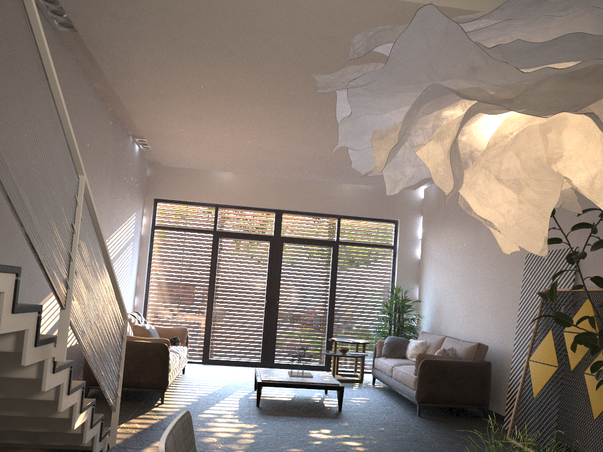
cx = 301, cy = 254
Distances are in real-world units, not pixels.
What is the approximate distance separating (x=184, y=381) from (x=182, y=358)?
0.41m

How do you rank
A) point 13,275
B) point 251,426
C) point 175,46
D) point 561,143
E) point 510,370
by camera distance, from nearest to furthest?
point 561,143, point 13,275, point 175,46, point 251,426, point 510,370

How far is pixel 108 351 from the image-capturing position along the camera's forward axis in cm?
371

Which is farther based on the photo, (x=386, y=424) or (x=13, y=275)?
(x=386, y=424)

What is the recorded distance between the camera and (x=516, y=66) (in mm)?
915

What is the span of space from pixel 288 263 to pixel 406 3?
6.44 m

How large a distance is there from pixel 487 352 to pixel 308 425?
284 cm

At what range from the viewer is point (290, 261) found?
9724 millimetres

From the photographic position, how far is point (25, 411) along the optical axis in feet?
10.7

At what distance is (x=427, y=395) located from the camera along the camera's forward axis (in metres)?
6.23

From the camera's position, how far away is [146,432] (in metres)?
4.72

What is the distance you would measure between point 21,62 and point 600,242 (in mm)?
3809

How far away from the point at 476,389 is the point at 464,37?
6.03m

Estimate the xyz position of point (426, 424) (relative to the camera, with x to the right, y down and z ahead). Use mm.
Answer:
(1402, 1907, 5869)

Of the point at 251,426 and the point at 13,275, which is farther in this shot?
the point at 251,426

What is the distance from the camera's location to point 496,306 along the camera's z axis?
22.2ft

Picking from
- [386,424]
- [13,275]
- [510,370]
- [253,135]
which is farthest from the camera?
[253,135]

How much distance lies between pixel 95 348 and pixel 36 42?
1943mm

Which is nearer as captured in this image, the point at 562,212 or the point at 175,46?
the point at 175,46

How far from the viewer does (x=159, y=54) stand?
186 inches

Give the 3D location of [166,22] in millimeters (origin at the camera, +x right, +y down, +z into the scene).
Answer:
(-1076, -1853, 4152)

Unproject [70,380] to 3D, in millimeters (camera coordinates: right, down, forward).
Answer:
(-1349, 735, 3044)

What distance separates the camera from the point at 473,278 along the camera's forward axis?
749cm
